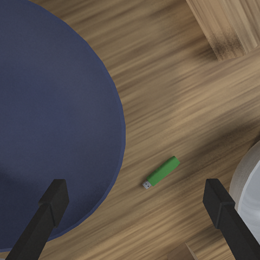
Q: The plug at (160, 172) and the block at (239, 23): which is further from the camera? Use a full sentence.
A: For the plug at (160, 172) versus the block at (239, 23), the deeper object is the plug.
Q: what depth is the bowl at (29, 122) at
I need it in millimetres. Use a full sentence.
A: The photo places the bowl at (29, 122) at a depth of 145 mm.
Q: From the camera's point of view, is point (98, 252) or point (60, 104) farther away? Use a full sentence.
A: Between point (60, 104) and point (98, 252), the one lying at greater depth is point (98, 252).
Q: What distance separates point (57, 107) from the camera? I need it in millimetres. Use a full sentence.
A: The distance between the lens and point (57, 107) is 147 mm.
Q: what's the real distance point (78, 73) to the plug at (160, 172)
I need it in millimetres. Use a full sentence.
A: The vector from point (78, 73) to the plug at (160, 172) has a length of 117 mm.
